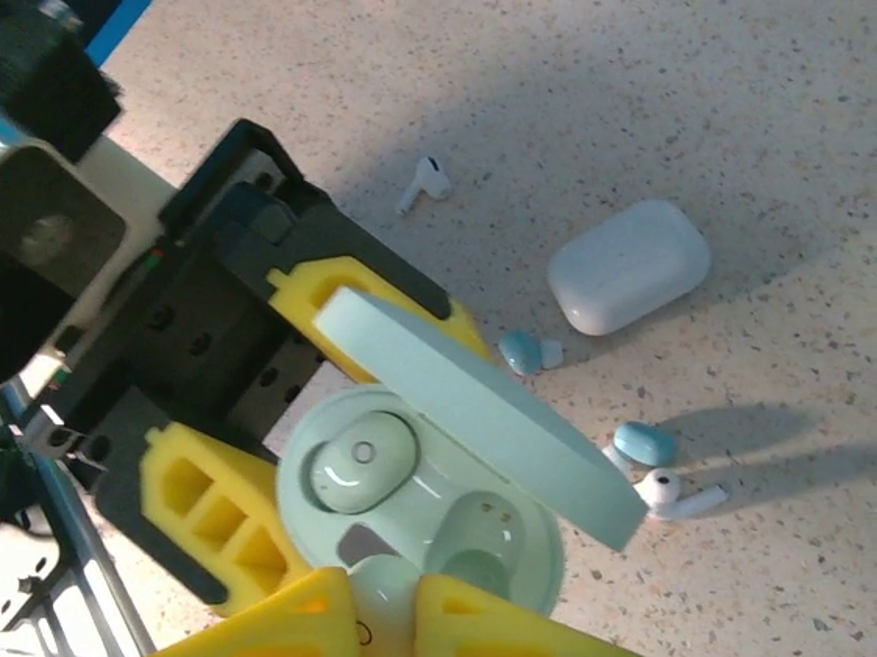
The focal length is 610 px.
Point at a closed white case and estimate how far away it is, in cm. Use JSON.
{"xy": [628, 266], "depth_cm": 24.3}
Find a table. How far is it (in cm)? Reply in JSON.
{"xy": [752, 94], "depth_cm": 26.1}
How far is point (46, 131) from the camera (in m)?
0.10
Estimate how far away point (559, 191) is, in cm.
29.0
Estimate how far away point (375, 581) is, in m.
0.09
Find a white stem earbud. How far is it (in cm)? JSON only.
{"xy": [423, 178], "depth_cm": 31.3}
